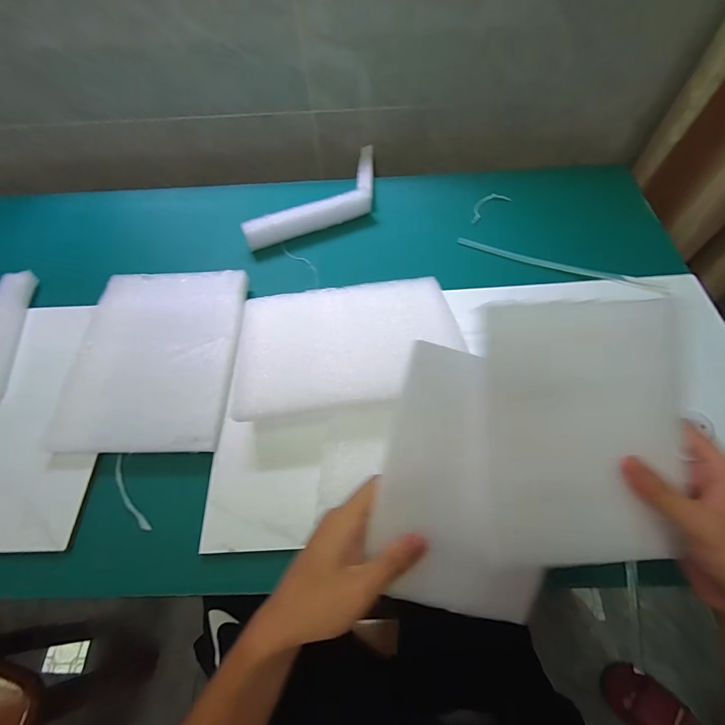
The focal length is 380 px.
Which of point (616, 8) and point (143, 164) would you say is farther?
point (143, 164)

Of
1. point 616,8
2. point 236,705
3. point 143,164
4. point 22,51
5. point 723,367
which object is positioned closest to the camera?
point 236,705

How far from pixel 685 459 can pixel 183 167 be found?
3.032 feet

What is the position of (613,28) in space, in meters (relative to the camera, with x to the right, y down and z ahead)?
(0.369, -0.490, 0.562)

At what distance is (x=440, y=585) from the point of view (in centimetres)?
29.0

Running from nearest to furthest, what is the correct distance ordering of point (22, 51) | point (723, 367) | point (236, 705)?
point (236, 705) < point (723, 367) < point (22, 51)

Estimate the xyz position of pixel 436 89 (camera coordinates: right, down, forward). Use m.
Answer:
(0.132, -0.487, 0.683)

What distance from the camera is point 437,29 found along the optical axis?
24.05 inches

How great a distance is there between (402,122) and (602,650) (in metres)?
1.24

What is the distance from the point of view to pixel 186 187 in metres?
0.83

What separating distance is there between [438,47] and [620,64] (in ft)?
0.93

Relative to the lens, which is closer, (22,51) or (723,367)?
(723,367)

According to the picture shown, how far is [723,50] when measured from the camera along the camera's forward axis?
1.783ft

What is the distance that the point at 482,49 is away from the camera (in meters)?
0.63

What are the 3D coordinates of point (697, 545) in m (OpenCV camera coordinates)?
(0.212, 0.115, 0.242)

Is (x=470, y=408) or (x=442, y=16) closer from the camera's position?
(x=470, y=408)

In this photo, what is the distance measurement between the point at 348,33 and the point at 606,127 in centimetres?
46.1

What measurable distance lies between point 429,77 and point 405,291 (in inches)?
17.89

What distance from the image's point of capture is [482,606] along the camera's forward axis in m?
0.28

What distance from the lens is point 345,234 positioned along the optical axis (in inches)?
23.08

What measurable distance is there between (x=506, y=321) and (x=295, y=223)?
14.54 inches

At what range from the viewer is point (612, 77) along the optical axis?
60.7 cm

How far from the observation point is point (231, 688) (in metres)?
0.26
